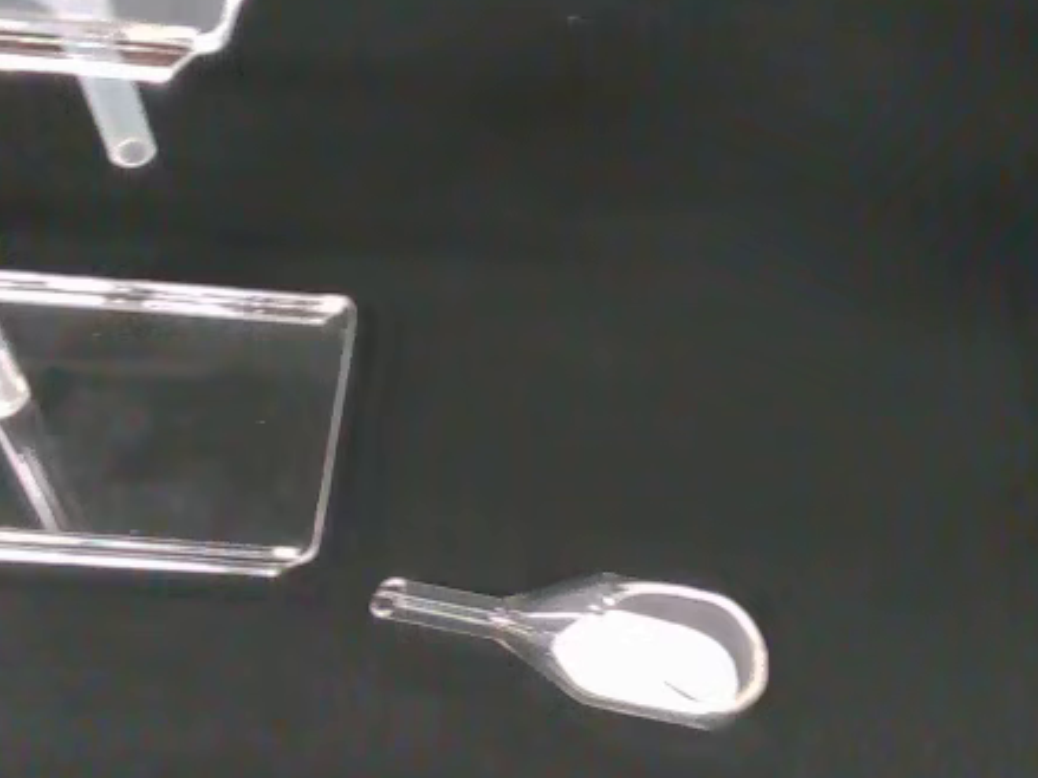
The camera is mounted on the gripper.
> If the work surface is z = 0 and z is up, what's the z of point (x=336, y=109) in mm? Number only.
0
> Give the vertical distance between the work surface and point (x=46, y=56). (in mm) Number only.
176
